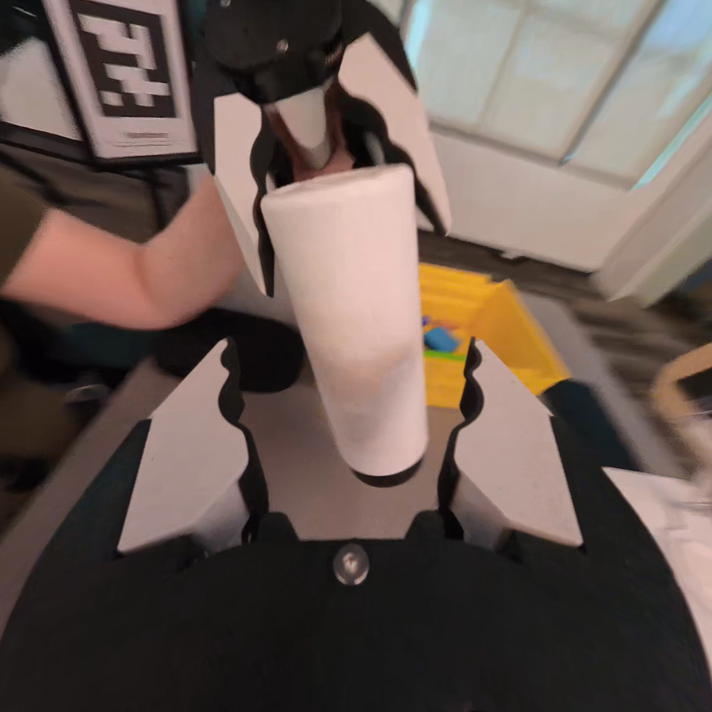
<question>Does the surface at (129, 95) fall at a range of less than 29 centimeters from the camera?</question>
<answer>No.</answer>
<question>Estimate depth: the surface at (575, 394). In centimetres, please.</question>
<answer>50 centimeters.</answer>
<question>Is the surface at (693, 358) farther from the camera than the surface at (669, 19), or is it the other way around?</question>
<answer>The surface at (669, 19).</answer>
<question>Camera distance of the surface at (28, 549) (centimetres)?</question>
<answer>23 centimeters.</answer>
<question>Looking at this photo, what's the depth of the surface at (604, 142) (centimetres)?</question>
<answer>233 centimeters.</answer>
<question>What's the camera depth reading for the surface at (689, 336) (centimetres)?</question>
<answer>258 centimeters.</answer>
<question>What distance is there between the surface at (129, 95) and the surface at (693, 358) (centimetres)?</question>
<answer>97 centimeters.</answer>
